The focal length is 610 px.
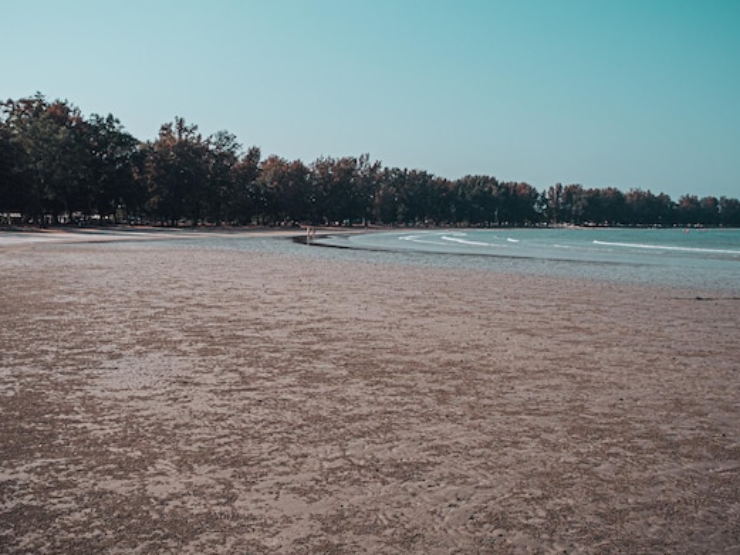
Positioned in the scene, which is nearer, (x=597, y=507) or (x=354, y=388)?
(x=597, y=507)

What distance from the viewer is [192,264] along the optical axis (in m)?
26.1

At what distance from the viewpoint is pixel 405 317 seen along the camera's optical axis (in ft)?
40.9

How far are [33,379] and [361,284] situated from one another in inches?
494

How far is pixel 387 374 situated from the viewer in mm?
7622

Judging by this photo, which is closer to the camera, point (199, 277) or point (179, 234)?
point (199, 277)

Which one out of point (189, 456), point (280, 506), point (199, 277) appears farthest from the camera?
point (199, 277)

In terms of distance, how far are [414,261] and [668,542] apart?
28143mm

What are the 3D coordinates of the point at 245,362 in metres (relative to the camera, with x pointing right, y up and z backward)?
(-1.66, -1.13, -8.12)

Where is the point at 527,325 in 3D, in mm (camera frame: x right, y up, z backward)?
(3008, -921, -11591)

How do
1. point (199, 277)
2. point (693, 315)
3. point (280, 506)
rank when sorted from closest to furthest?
point (280, 506) < point (693, 315) < point (199, 277)

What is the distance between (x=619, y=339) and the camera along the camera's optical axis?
1020cm

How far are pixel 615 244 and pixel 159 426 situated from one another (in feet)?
231

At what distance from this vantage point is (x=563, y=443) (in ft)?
17.0

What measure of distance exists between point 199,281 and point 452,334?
34.7 ft

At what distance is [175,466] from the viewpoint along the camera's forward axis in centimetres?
458

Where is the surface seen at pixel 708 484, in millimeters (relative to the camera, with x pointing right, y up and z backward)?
(2418, -1483, -4366)

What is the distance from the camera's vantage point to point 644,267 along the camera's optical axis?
1161 inches

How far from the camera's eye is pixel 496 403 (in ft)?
20.9

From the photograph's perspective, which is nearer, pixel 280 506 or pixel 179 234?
pixel 280 506

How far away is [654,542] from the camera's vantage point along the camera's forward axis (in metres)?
3.56

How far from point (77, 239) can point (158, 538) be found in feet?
189

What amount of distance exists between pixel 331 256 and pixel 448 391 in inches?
1153
